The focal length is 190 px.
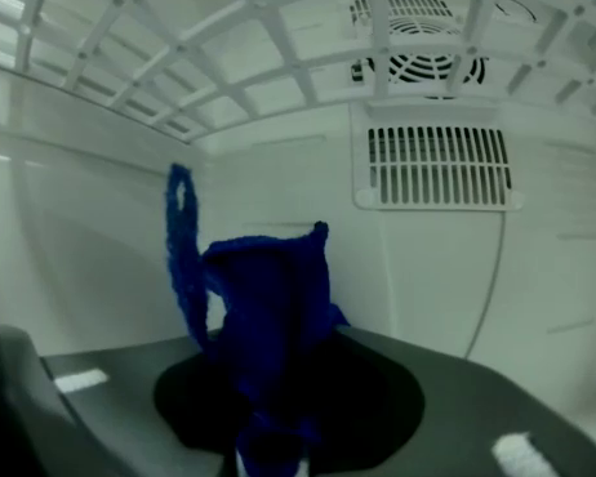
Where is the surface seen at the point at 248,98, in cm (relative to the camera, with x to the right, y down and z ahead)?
(-2.6, -7.4, 8.8)

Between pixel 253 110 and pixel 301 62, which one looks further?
pixel 253 110

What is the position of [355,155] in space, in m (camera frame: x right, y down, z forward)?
(0.035, -0.051, 0.111)

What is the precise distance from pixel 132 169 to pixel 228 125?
0.223 feet

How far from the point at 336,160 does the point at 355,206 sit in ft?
0.104

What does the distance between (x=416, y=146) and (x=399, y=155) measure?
0.012 metres

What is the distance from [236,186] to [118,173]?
0.080 meters

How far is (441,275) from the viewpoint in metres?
0.094

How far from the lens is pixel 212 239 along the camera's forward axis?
143mm

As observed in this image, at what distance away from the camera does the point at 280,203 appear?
0.414ft

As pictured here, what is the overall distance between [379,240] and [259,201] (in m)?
0.081

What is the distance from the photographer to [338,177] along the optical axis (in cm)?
11.4

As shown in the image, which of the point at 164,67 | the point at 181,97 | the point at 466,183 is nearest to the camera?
the point at 164,67

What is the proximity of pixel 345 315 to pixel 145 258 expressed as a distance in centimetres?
13.1

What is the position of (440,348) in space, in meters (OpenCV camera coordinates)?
(0.083, 0.065, 0.092)

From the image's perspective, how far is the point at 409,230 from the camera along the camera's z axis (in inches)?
3.96

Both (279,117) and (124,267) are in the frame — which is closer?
(124,267)

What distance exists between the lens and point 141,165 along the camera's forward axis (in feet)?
0.325

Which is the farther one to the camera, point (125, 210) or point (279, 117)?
point (279, 117)

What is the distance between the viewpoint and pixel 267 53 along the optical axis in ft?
0.413

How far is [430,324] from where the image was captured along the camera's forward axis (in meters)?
0.095

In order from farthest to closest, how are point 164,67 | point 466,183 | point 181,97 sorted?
point 181,97 > point 466,183 > point 164,67

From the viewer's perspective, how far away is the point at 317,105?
0.090m
